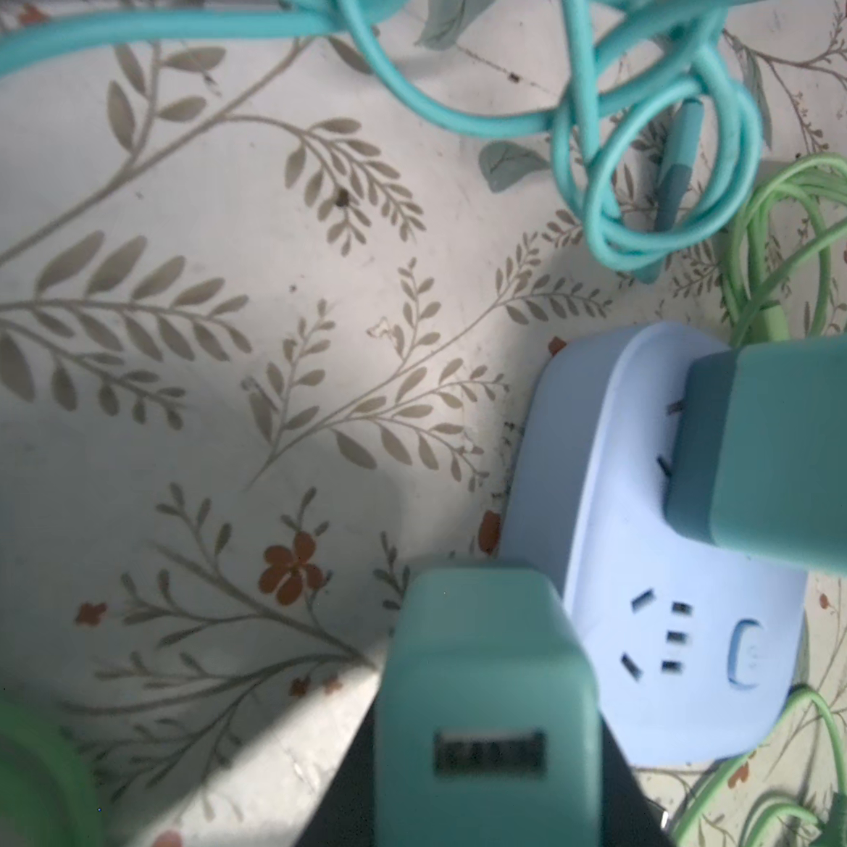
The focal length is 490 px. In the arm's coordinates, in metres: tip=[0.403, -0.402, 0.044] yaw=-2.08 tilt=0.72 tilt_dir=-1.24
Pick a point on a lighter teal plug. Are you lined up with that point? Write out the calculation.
Lighter teal plug: at (486, 748)
Going straight down, the gripper lands at: (474, 698)
Error right in the image ≈ -0.018 m (as if seen from straight overhead; perspective puts the point's pixel right of the landing spot)
Error up in the image ≈ 0.012 m (as if seen from straight overhead; perspective puts the point's pixel below the landing spot)
Image right, in the arm's axes = (cos(yaw), sin(yaw)) = (cos(-2.08), sin(-2.08)) = (-0.487, -0.873)
Image up, in the arm's axes = (-sin(yaw), cos(yaw)) = (0.873, -0.487)
Move = error right * image right + error up * image up = -0.018 * (-0.487, -0.873) + 0.012 * (0.873, -0.487) = (0.019, 0.010) m
Goal = tip + move = (0.403, -0.402) + (0.019, 0.010) = (0.422, -0.392) m
Length of the move = sqrt(0.019^2 + 0.010^2) = 0.021 m
Lined up (within 0.02 m)? 0.021 >= 0.02, so no
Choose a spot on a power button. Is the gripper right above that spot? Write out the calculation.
Power button: at (747, 642)
Going straight down, the gripper lands at: (474, 698)
Error right in the image ≈ 0.077 m
Error up in the image ≈ -0.003 m
Image right, in the arm's axes = (cos(yaw), sin(yaw)) = (cos(-2.08), sin(-2.08)) = (-0.487, -0.873)
Image up, in the arm's axes = (-sin(yaw), cos(yaw)) = (0.873, -0.487)
Move = error right * image right + error up * image up = 0.077 * (-0.487, -0.873) + (-0.003) * (0.873, -0.487) = (-0.040, -0.066) m
Goal = tip + move = (0.403, -0.402) + (-0.040, -0.066) = (0.363, -0.468) m
Length of the move = sqrt((-0.040)^2 + (-0.066)^2) = 0.077 m
Lined up (within 0.02 m)? 0.077 >= 0.02, so no
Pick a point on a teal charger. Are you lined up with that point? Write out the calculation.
Teal charger: at (834, 430)
Going straight down, the gripper lands at: (474, 698)
Error right in the image ≈ 0.046 m
Error up in the image ≈ 0.047 m
Image right, in the arm's axes = (cos(yaw), sin(yaw)) = (cos(-2.08), sin(-2.08)) = (-0.487, -0.873)
Image up, in the arm's axes = (-sin(yaw), cos(yaw)) = (0.873, -0.487)
Move = error right * image right + error up * image up = 0.046 * (-0.487, -0.873) + 0.047 * (0.873, -0.487) = (0.019, -0.063) m
Goal = tip + move = (0.403, -0.402) + (0.019, -0.063) = (0.422, -0.465) m
Length of the move = sqrt(0.019^2 + (-0.063)^2) = 0.066 m
Lined up (within 0.02 m)? 0.066 >= 0.02, so no
